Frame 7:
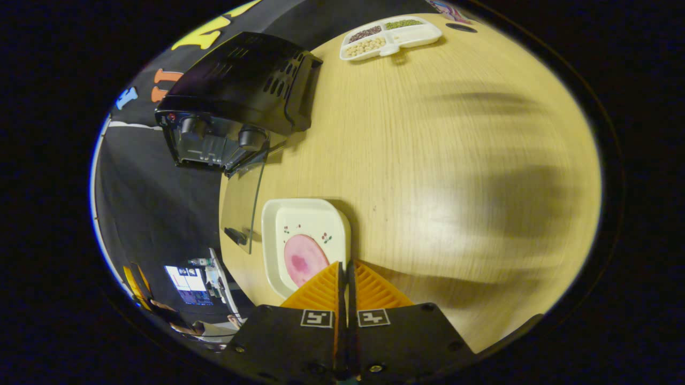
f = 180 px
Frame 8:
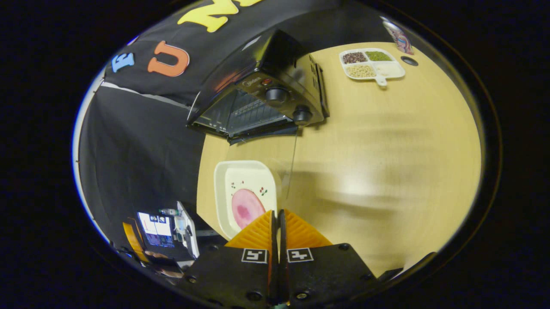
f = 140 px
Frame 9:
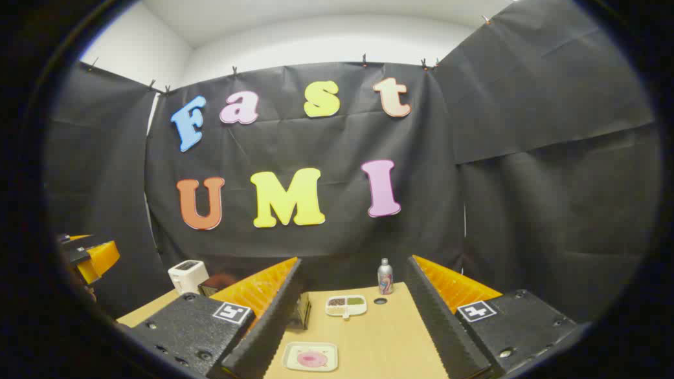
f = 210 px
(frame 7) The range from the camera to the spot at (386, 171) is 130 mm.
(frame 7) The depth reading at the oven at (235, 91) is 120 mm.
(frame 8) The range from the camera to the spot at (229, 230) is 192 mm.
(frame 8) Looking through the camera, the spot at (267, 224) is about 108 mm away.
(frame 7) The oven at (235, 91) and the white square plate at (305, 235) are 195 mm apart.
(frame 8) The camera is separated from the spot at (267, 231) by 95 mm.
